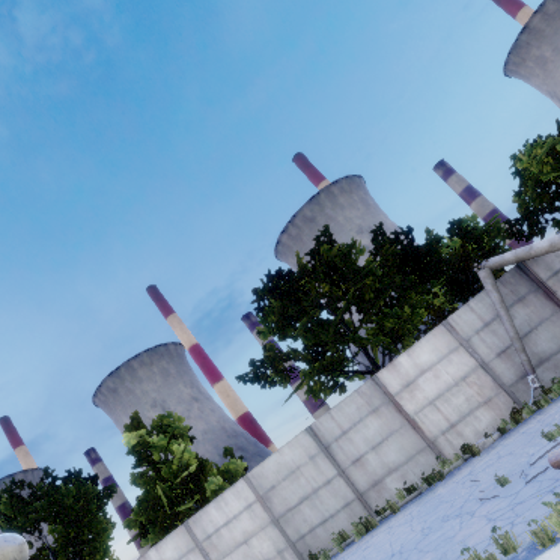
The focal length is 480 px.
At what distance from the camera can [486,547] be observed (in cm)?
716

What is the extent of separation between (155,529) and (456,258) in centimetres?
1647

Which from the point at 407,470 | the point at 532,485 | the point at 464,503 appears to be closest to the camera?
the point at 532,485

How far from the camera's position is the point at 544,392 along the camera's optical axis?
48.0 ft

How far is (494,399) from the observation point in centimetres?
1539

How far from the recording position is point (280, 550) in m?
15.5

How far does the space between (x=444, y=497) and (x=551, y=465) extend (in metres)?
4.36

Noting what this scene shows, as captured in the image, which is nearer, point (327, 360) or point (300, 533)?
point (300, 533)

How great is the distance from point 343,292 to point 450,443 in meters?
6.46

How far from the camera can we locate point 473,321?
1615 cm

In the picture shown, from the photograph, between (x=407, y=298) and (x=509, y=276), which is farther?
(x=407, y=298)

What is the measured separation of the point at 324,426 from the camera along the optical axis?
16.4 m

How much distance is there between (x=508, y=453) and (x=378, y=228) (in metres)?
12.7

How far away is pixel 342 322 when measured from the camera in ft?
69.0

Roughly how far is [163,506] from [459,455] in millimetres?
11124

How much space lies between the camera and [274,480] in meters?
16.2

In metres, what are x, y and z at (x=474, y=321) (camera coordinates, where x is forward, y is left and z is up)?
(16.13, -6.27, -1.49)

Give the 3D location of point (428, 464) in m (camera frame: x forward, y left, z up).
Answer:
(15.28, -4.77, -6.06)

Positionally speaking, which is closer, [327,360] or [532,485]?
[532,485]

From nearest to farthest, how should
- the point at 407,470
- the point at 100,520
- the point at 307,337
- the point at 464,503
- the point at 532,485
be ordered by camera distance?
the point at 532,485 → the point at 464,503 → the point at 407,470 → the point at 307,337 → the point at 100,520

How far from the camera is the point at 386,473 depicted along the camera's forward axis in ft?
50.8

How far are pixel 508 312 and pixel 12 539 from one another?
1542 cm

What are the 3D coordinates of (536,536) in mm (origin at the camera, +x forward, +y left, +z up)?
(5934, -3239, -3282)
